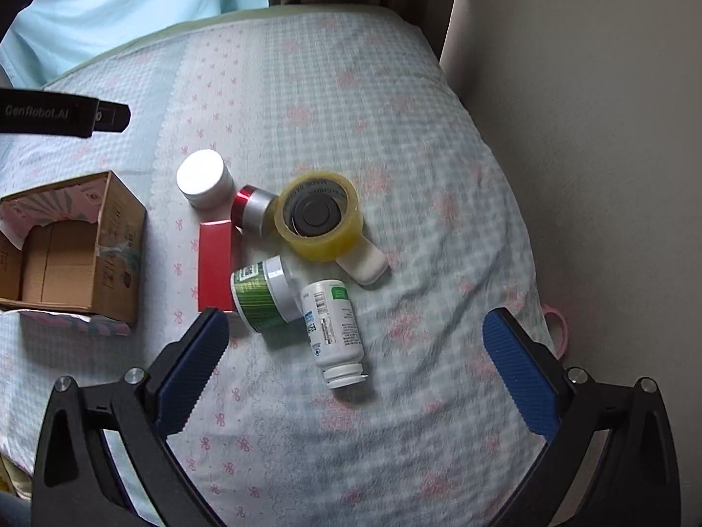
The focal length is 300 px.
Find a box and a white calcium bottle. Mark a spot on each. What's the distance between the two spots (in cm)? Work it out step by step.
Box: at (219, 238), depth ≈ 30.3 cm
White calcium bottle: at (336, 344), depth ≈ 25.9 cm
Gap across the image ≈ 16.1 cm
Depth gap = 30.3 - 25.9 = 4.4 cm
Total distance = sqrt(gap across the image^2 + depth gap^2) = sqrt(16.1^2 + 4.4^2) = 16.7 cm
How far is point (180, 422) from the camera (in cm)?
6.6
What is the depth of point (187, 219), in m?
0.347
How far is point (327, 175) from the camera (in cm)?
33.6
